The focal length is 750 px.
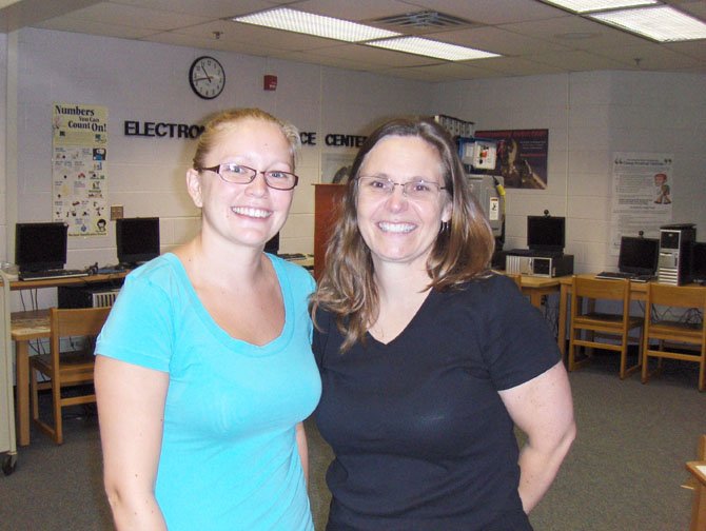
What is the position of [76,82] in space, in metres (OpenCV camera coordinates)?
(-2.13, -1.41, 5.80)

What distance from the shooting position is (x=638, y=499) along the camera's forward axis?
396 cm

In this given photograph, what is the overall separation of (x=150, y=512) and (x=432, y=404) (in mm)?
563

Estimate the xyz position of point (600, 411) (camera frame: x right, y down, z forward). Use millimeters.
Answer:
(1803, 1065, 5504)

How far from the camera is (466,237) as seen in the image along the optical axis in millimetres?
1692

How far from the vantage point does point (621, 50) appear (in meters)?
6.11

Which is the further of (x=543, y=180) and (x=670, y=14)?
(x=543, y=180)

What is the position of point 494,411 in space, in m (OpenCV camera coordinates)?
(0.29, 0.30, 1.54)

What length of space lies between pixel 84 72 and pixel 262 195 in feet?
16.0

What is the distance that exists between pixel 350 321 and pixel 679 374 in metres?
5.85

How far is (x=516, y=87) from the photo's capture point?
7.92m

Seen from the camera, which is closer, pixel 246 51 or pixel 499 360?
pixel 499 360

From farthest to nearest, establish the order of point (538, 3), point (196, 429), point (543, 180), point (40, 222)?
point (543, 180) > point (40, 222) > point (538, 3) > point (196, 429)

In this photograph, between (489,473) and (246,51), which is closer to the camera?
(489,473)

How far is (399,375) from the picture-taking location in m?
1.53

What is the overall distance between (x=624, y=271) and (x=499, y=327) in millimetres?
6014

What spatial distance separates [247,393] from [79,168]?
493cm

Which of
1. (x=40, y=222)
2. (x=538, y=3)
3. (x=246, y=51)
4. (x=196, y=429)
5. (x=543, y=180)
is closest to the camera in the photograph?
(x=196, y=429)

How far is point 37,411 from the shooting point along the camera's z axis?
5090 mm

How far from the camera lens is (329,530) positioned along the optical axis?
5.26 feet

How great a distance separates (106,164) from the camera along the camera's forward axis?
6035 mm

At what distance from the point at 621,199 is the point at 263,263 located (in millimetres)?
6338

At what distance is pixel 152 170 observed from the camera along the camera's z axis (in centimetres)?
635
